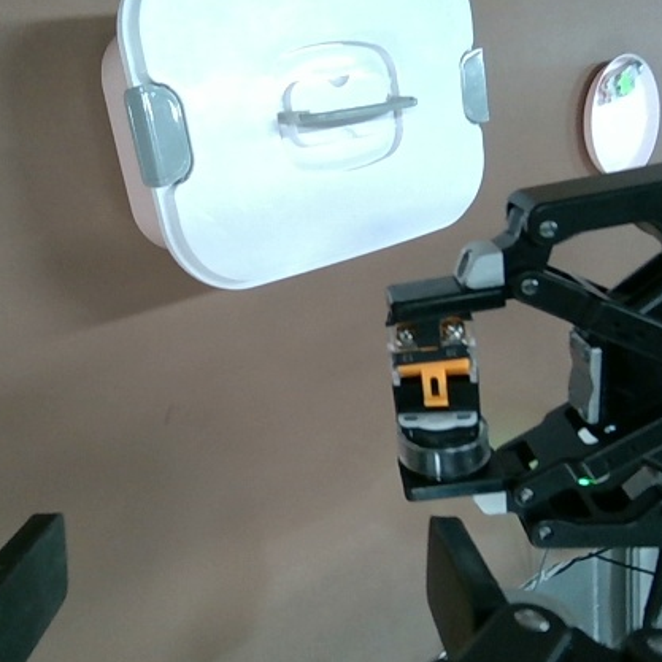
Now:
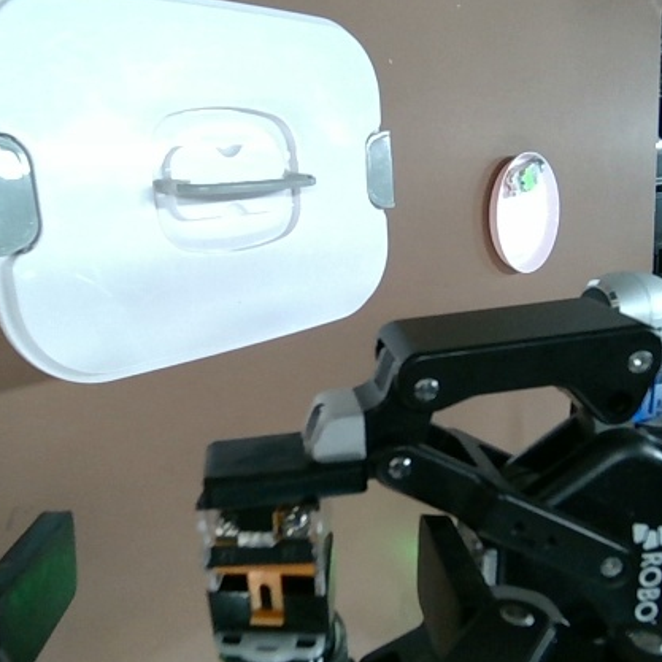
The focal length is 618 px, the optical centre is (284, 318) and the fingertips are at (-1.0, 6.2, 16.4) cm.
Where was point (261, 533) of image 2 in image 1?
[431, 340]
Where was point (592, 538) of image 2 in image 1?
out of view
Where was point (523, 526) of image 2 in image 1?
[619, 324]
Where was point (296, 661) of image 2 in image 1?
[457, 428]
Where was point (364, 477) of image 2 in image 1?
[503, 297]
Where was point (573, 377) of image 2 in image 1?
[657, 213]
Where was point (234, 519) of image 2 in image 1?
[411, 332]
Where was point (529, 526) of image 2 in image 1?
[624, 324]
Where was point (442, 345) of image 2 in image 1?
[558, 197]
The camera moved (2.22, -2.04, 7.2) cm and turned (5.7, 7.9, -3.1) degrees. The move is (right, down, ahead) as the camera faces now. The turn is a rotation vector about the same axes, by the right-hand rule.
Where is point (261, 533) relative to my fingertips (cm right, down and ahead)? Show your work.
Same point in image 1: (431, 340)
Lens distortion: small
With the camera's turn undone = (431, 340) rotated by (-5.7, -7.9, 3.1) degrees = (341, 406)
Parallax in y = 406 - 533 = -127 px
Pixels from centre = 406 - 318 = 88 px
Depth = (focal length × move down - pixels from centre × move ahead) / parallax = (618 × (-2.04) - 88 × 7.2) / (-127) = (-1260.72 - 633.6) / (-127) = -1894.32 / (-127) = 14.9 cm
Right of the camera = (x - centre x) × depth / focal length = (261 - 284) × 14.9 / 618 = -0.6 cm
Down from the camera = (y - centre y) × depth / focal length = (533 - 318) × 14.9 / 618 = 5.2 cm
Offset = (right, down, depth) - fingertips = (-0.6, 5.2, 14.9) - (-1.0, 6.2, 16.4) = (0.4, -1.0, -1.5) cm
Would the fingertips close on that exact spot? maybe
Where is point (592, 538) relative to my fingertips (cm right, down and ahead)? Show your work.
Same point in image 1: out of view, so can't triangulate
Depth ≈ 16.3 cm
Right of the camera = (x - centre x) × depth / focal length = (592 - 284) × 16.3 / 618 = 8.1 cm
Down from the camera = (y - centre y) × depth / focal length = (538 - 318) × 16.3 / 618 = 5.8 cm
Offset = (right, down, depth) - fingertips = (8.1, 5.8, 16.3) - (-1.0, 6.2, 16.4) = (9.1, -0.4, -0.1) cm
Would the fingertips close on that exact spot? no
